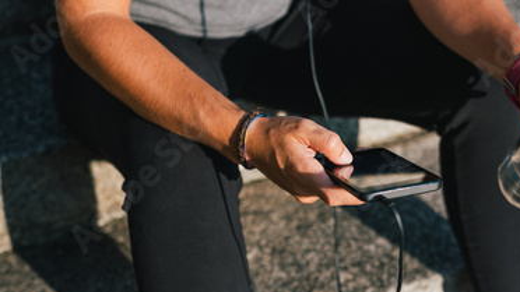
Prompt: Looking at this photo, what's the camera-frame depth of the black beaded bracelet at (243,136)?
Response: Approximately 41.6 inches.

